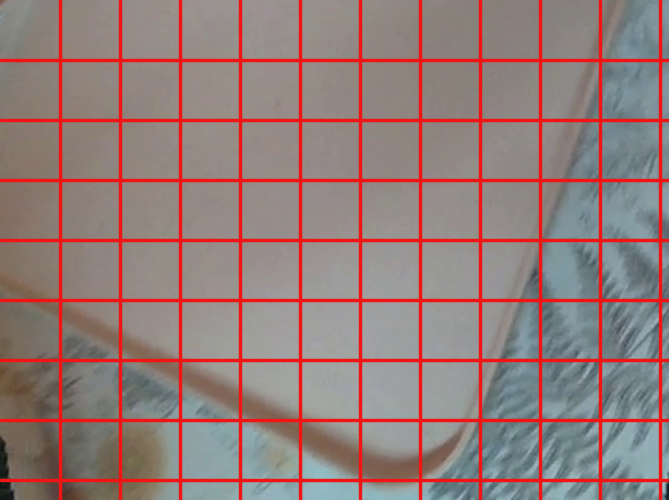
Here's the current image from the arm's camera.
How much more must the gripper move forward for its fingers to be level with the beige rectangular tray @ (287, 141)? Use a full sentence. In the gripper's forward direction, the gap from the tips to the beige rectangular tray @ (287, 141) measures 9.9 inches.
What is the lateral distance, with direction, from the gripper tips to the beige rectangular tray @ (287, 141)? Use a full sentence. The side offset from the fingertips to the beige rectangular tray @ (287, 141) works out to 0.8 inches to the left.
